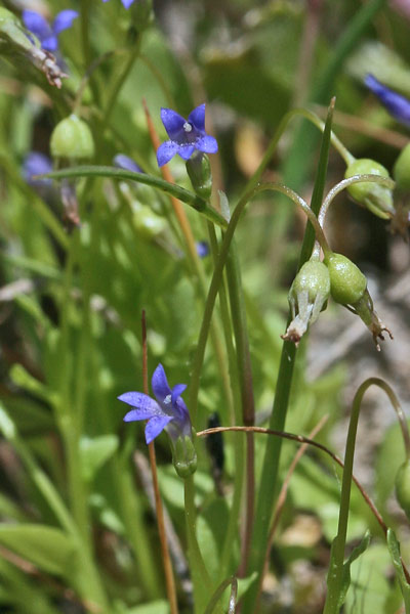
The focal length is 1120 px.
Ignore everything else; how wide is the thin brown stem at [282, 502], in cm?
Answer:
Probably around 0.1 cm.
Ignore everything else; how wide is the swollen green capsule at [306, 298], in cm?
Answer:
Probably around 0.5 cm.
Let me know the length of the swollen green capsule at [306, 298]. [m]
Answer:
Looks like 0.011 m.
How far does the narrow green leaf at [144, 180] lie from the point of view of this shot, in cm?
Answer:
The narrow green leaf at [144, 180] sits about 14.9 cm away.
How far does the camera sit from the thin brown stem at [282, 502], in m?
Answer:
Roughly 0.192 m from the viewpoint.
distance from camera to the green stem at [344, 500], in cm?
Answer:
It's about 15.6 cm away.
